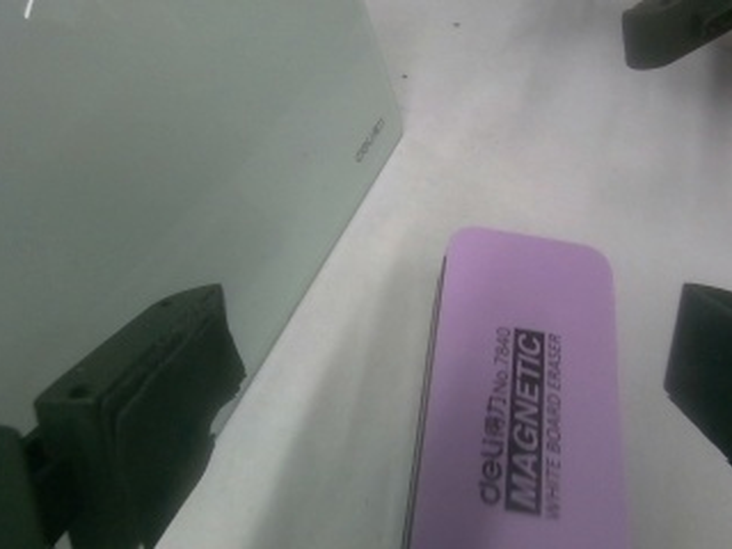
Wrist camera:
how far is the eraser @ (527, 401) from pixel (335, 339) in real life 6.3 cm
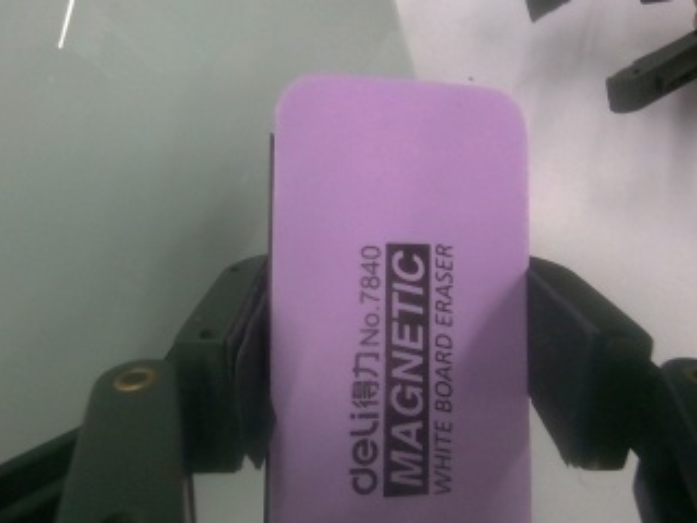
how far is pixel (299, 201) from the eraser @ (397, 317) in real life 2.5 cm
